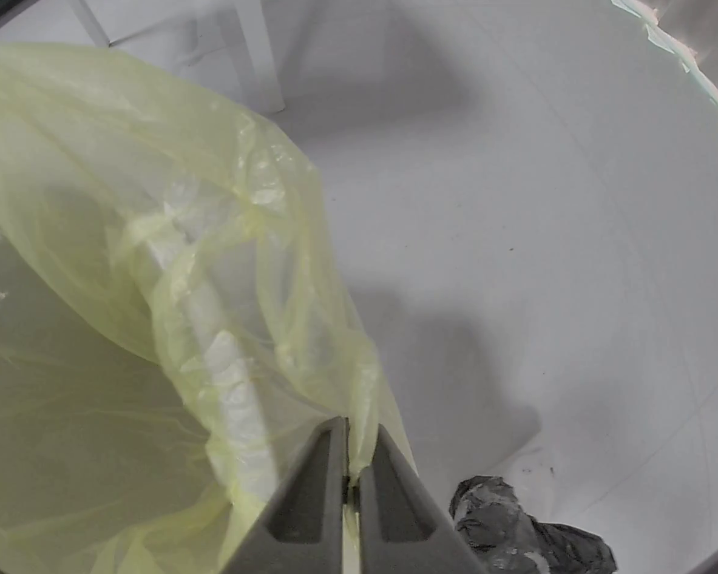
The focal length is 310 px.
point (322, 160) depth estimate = 35.9 cm.
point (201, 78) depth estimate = 39.6 cm.
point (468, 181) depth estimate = 35.6 cm.
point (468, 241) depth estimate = 33.7 cm.
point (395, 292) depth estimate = 32.2 cm.
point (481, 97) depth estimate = 39.3 cm.
